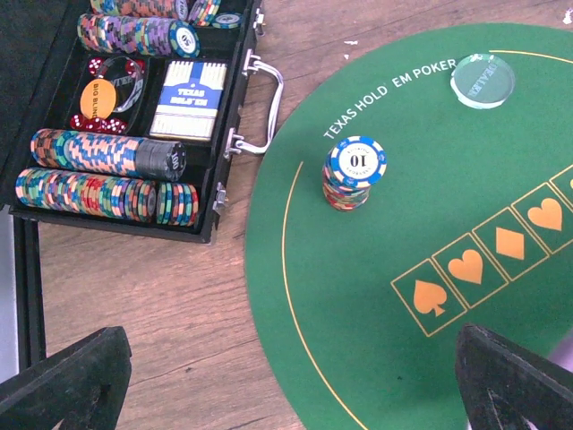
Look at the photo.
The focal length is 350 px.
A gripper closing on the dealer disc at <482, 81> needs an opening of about 64 mm.
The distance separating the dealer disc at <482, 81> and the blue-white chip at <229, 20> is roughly 280 mm.
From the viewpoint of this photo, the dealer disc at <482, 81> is 359 mm away.
